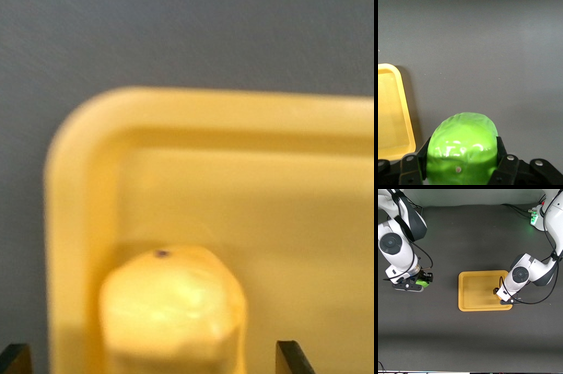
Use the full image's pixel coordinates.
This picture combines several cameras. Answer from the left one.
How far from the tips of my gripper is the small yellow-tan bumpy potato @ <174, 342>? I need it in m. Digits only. 0.016
